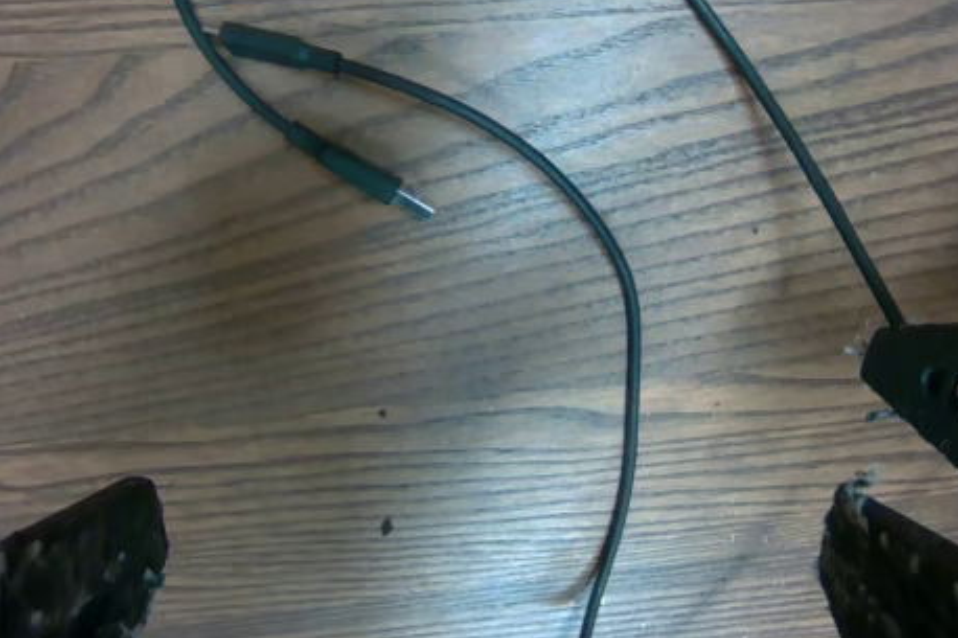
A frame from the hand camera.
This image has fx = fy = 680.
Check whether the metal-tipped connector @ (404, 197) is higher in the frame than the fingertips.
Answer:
yes
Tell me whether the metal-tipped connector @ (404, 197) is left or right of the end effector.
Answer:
left
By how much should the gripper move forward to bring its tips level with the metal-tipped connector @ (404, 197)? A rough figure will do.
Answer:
0.14 m
